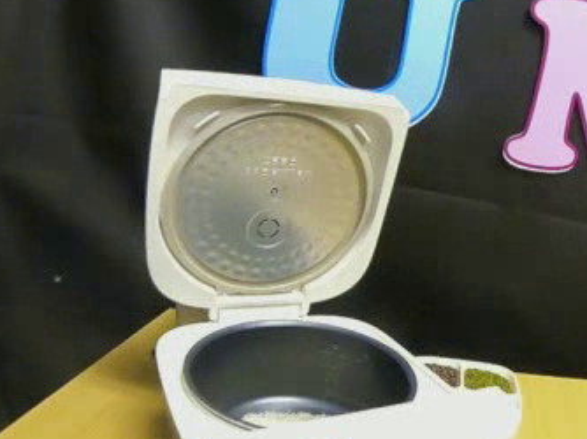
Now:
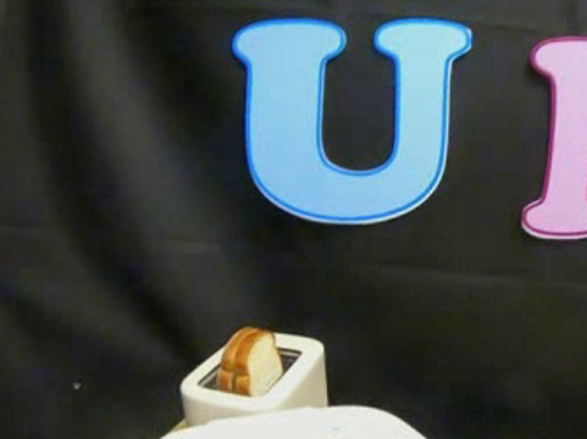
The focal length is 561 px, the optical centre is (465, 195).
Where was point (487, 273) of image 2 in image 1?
[464, 195]
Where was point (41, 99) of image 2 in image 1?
out of view
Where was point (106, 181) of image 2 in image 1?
[123, 79]
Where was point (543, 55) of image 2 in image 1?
[542, 7]
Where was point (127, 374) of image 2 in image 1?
[108, 266]
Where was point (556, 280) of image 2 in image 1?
[526, 209]
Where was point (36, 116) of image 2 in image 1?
[63, 14]
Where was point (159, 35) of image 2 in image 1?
out of view
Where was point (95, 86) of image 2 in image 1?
out of view
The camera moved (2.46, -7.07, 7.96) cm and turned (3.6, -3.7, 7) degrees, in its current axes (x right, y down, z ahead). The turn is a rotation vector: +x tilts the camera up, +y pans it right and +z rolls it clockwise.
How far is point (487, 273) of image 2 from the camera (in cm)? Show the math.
Same point in image 1: (464, 195)
Lens distortion: too large to triangulate
Depth ≈ 76.3 cm
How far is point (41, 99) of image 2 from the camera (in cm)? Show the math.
Same point in image 1: out of view, so can't triangulate
Depth ≈ 67.0 cm
